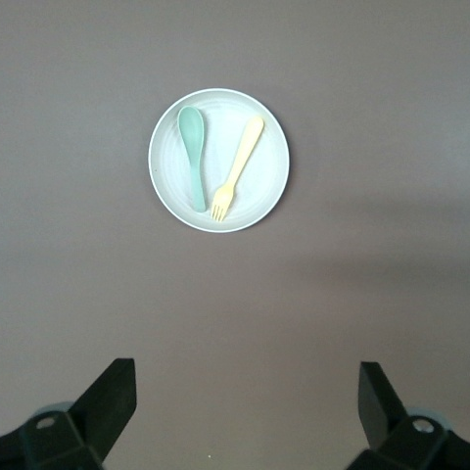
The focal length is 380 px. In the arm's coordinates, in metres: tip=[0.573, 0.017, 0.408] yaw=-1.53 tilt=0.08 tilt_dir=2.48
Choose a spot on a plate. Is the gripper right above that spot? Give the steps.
Plate: pixel (267, 162)
Spot straight below the gripper: (279, 240)
Error right in the image ≈ -0.015 m
Error up in the image ≈ 0.115 m
Image right, in the arm's axes = (cos(yaw), sin(yaw)) = (cos(-1.53), sin(-1.53)) = (0.041, -0.999)
Image up, in the arm's axes = (-sin(yaw), cos(yaw)) = (0.999, 0.041)
Move = error right × image right + error up × image up = -0.015 × (0.041, -0.999) + 0.115 × (0.999, 0.041) = (0.114, 0.020) m
Target = tip + move = (0.573, 0.017) + (0.114, 0.020) = (0.687, 0.037) m
Length of the move = √(0.114² + 0.020²) = 0.116 m
Lined up (within 0.02 m)? 0.116 ≥ 0.02, so no
